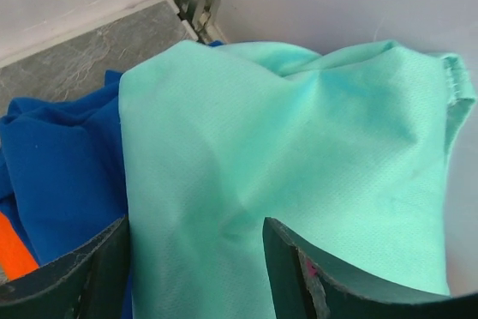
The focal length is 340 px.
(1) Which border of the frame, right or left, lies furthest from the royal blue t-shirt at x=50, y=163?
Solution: right
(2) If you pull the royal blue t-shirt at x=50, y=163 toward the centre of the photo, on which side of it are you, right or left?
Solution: right
